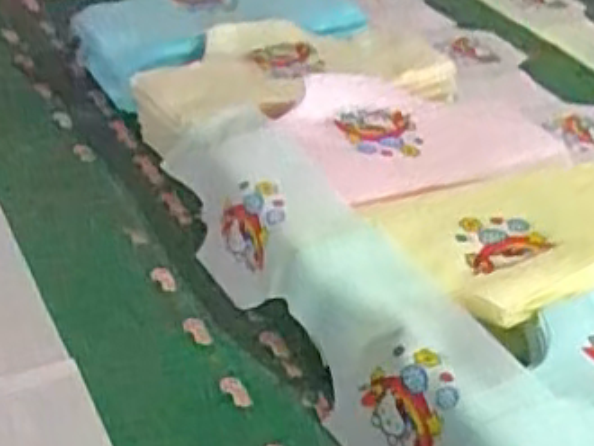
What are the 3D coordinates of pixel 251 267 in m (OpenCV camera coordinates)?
(-0.038, 0.037, 0.833)

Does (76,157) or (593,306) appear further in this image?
(76,157)

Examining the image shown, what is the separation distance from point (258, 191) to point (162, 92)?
0.194 m

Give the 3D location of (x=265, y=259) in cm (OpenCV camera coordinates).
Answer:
(-2.6, 3.0, 81.7)

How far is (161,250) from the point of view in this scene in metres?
0.884

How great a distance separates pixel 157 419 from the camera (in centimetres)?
71.6

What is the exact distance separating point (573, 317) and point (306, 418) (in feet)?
0.689

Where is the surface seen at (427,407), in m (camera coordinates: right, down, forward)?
(0.089, 0.126, 0.681)

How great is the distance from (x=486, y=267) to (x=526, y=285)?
36mm

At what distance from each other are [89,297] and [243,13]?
0.448 meters

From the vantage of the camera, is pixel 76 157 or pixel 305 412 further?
pixel 76 157

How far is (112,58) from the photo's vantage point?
3.539ft

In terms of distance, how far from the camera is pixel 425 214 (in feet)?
2.752

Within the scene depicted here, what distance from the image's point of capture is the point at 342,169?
0.878 m

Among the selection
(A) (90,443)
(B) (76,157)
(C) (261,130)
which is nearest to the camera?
(A) (90,443)

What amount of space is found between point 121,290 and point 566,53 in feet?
2.139

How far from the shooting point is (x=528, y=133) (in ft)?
3.366

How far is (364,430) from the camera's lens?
71.1 cm

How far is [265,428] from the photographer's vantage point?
72.7 cm

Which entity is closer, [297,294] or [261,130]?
[297,294]

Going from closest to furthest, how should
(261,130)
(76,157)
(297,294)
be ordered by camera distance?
(297,294)
(261,130)
(76,157)

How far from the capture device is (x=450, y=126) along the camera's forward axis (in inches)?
38.52

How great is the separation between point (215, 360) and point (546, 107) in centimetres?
54.1
